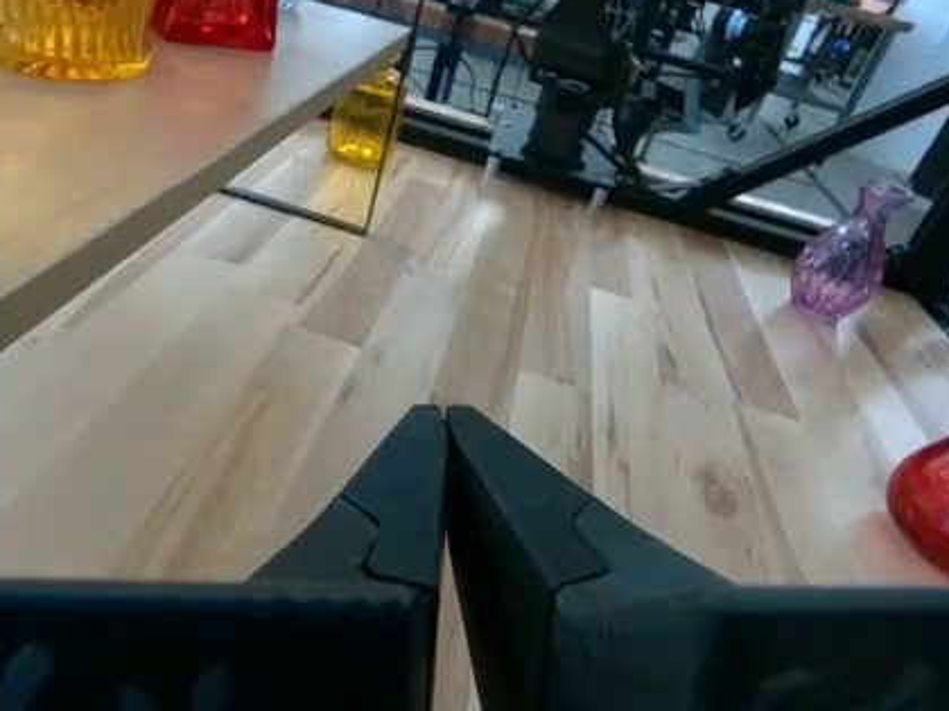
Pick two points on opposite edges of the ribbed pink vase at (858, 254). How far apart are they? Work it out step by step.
Actual size ≈ 5.4 cm
Edges: (829, 229), (883, 277)
Size in pixels = √((883 − 829)² + (277 − 229)²) = 72 px
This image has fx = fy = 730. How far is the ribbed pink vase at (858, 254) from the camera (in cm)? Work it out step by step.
Distance from the camera = focal length × actual size / size in pixels = 730 × 5.4 / 72 = 54.8 cm
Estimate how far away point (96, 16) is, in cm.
23.3
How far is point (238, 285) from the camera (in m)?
0.438
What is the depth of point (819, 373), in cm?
50.8
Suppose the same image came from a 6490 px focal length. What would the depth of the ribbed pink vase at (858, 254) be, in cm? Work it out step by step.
Distance from the camera = focal length × actual size / size in pixels = 6490 × 5.4 / 72 = 486.8 cm
